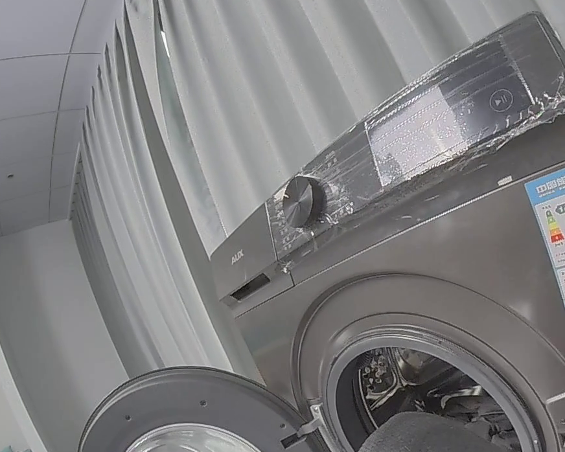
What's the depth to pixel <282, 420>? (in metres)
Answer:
0.467
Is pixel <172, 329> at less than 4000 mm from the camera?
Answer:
yes
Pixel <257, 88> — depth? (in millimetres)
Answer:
1301
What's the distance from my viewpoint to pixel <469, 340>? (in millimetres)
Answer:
279
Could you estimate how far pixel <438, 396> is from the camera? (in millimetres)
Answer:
622
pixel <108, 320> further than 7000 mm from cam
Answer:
no
